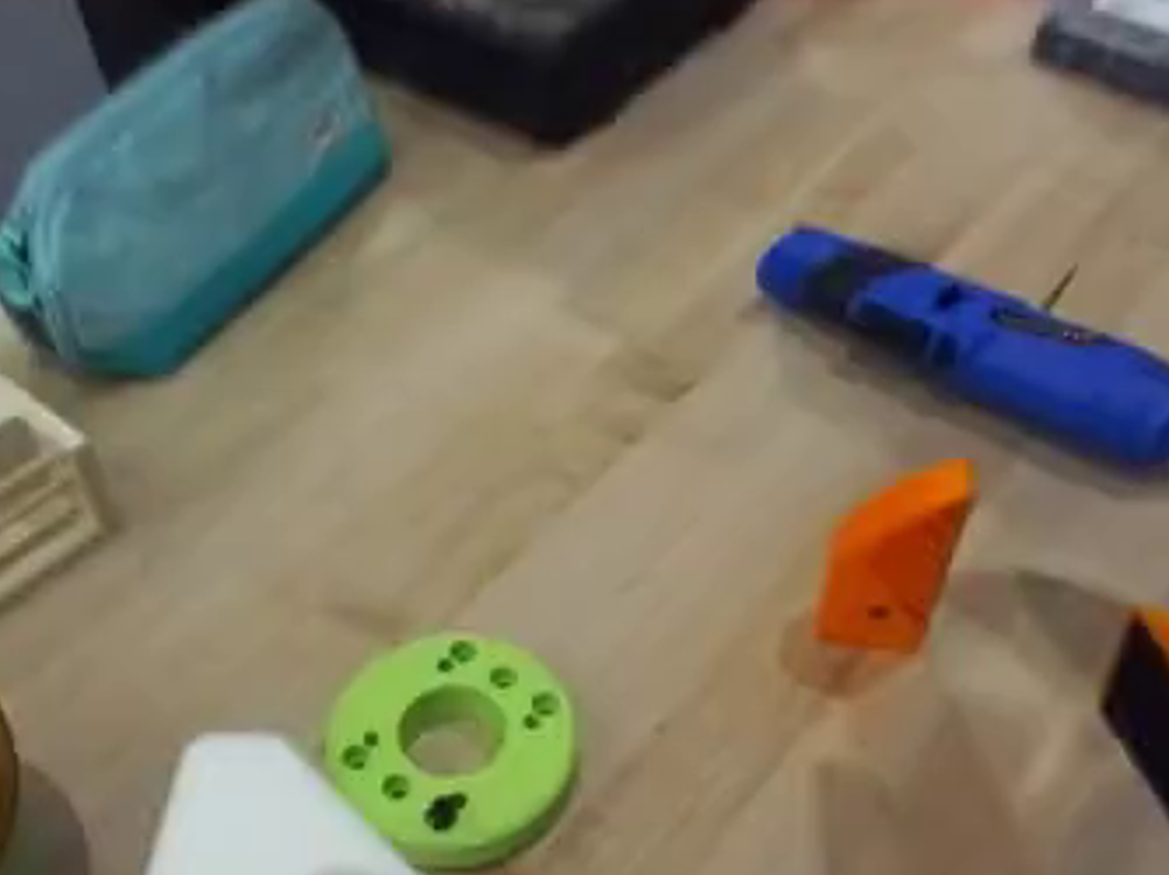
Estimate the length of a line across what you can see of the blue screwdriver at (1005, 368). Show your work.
Actual size: about 4.5 cm
Opposite edges: (989, 406), (1033, 307)
Size in pixels = sqrt((1033 - 989)^2 + (406 - 307)^2) = 108 px
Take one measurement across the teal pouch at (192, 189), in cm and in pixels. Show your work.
Actual size: about 10.8 cm
Opposite edges: (110, 100), (273, 278)
Size in pixels = sqrt((273 - 110)^2 + (278 - 100)^2) = 241 px
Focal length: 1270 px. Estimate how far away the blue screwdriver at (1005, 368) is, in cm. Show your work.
Distance from the camera = focal length * actual size / size in pixels = 1270 * 4.5 / 108 = 52.9 cm
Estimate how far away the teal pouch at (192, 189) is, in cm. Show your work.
Distance from the camera = focal length * actual size / size in pixels = 1270 * 10.8 / 241 = 56.9 cm
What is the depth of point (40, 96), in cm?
147.0
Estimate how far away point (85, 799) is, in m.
0.46
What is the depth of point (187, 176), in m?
0.58
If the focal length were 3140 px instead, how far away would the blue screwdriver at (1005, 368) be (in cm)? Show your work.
Distance from the camera = focal length * actual size / size in pixels = 3140 * 4.5 / 108 = 130.8 cm
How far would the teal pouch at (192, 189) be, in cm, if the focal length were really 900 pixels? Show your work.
Distance from the camera = focal length * actual size / size in pixels = 900 * 10.8 / 241 = 40.3 cm
